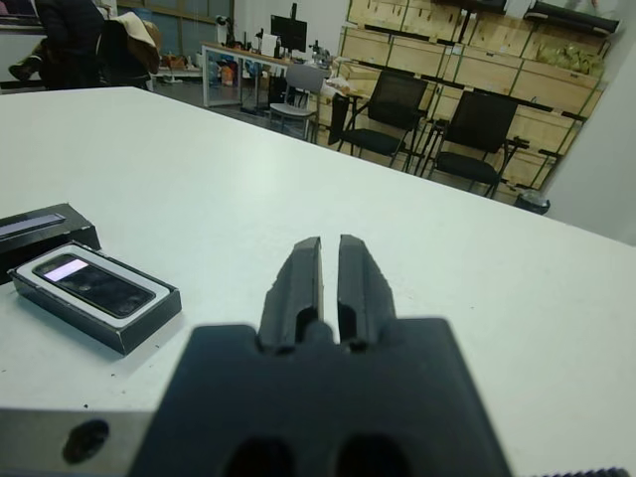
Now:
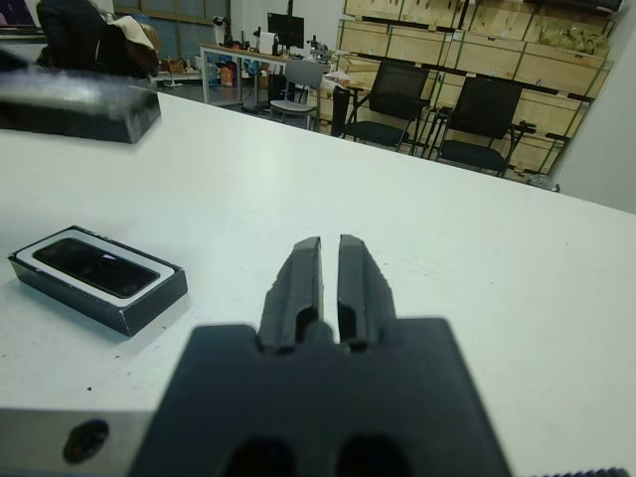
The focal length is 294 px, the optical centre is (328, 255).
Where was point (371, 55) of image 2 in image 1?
[371, 63]
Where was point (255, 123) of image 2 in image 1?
[253, 131]
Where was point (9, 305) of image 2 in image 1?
[8, 319]
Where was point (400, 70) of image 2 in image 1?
[400, 80]
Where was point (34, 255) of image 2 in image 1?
[33, 271]
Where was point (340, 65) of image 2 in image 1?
[341, 71]
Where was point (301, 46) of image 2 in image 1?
[303, 50]
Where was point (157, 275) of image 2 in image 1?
[153, 295]
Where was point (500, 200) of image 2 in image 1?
[487, 221]
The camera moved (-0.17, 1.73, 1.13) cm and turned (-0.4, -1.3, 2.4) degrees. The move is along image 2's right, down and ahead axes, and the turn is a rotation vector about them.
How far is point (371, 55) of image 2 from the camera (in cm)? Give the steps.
In image 1: (371, 63)
Lens distortion: small
Corrected for the turn = (371, 63) rotated by (0.4, 1.3, -2.4) degrees = (370, 58)
Disparity in y = 58 - 55 = 3 px, too small to triangulate
Depth by eye ≈ 271.1 cm
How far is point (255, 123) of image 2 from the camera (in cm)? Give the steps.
In image 1: (253, 131)
Lens distortion: small
Corrected for the turn = (253, 131) rotated by (0.4, 1.3, -2.4) degrees = (255, 132)
Disparity in y = 132 - 123 = 9 px, too small to triangulate
Depth by eye ≈ 64.5 cm
